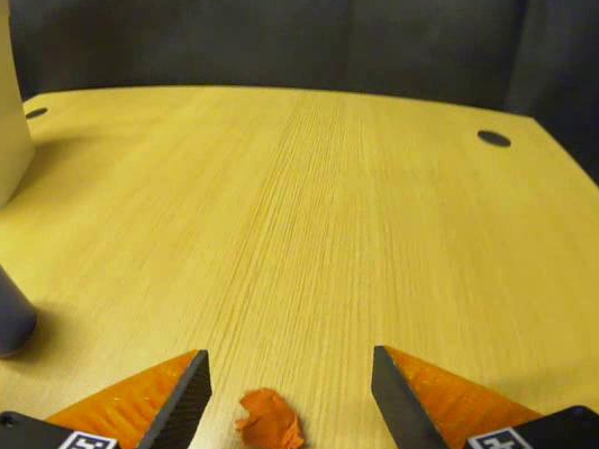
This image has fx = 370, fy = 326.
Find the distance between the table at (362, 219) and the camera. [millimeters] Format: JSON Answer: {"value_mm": 323}
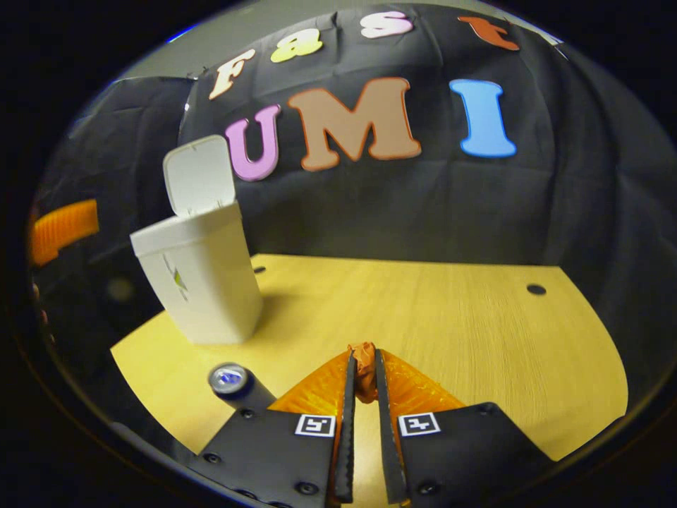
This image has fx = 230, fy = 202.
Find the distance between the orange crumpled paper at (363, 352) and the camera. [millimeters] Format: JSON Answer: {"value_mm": 135}
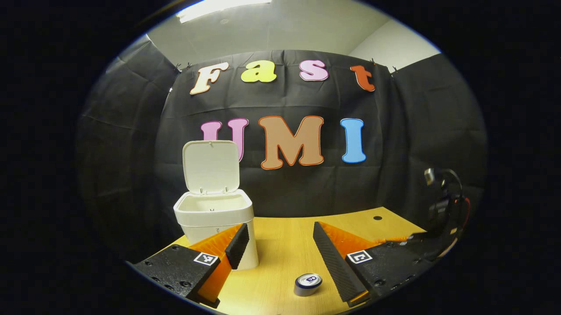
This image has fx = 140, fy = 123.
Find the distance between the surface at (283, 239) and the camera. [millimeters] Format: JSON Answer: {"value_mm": 493}
